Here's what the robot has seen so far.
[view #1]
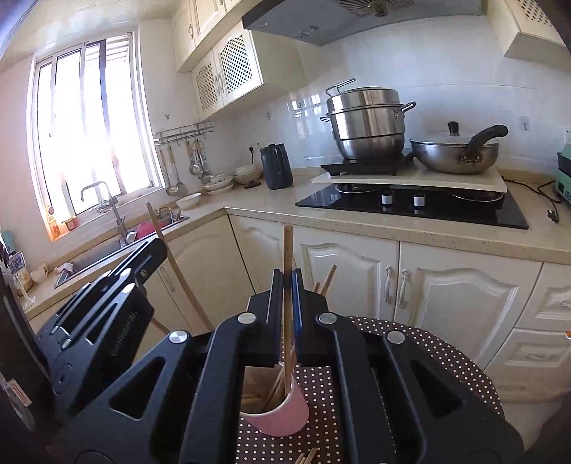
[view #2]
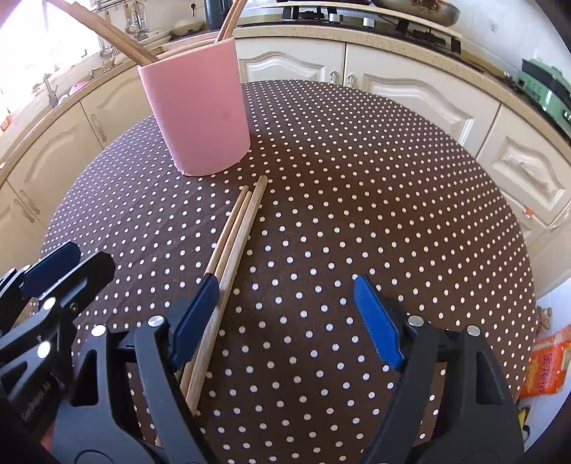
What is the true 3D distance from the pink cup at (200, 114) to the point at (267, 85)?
Best guess: 22.7 centimeters.
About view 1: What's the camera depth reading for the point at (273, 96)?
121.8 centimeters or so.
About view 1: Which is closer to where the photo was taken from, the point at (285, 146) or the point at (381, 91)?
The point at (381, 91) is nearer.
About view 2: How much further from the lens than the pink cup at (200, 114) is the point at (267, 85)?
Roughly 17.3 centimeters farther from the camera.
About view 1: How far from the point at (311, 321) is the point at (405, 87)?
Approximately 105.7 centimeters.
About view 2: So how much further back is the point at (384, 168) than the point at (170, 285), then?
It's 5.8 centimeters farther away.
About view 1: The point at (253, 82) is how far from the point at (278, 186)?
Around 56.3 centimeters, point to point.
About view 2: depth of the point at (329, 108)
Approximately 25.4 centimeters.
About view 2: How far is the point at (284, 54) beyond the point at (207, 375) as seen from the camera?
My estimate is 40.2 centimeters.
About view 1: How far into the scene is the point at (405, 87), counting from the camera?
75.1 centimeters.
